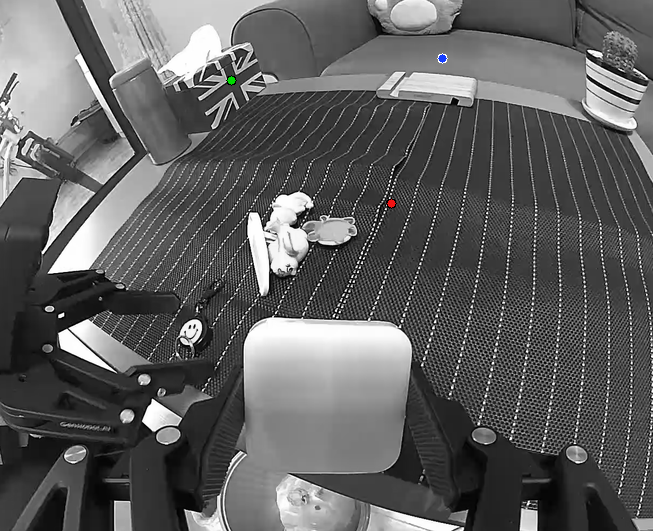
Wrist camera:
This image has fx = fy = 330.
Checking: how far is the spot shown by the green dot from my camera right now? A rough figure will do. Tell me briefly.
Looks like 46 cm.

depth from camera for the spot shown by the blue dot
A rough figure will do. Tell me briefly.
Looks like 60 cm.

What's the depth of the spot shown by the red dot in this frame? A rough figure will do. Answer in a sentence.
That's 26 cm.

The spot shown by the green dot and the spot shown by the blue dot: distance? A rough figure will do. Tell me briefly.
Just about 45 cm.

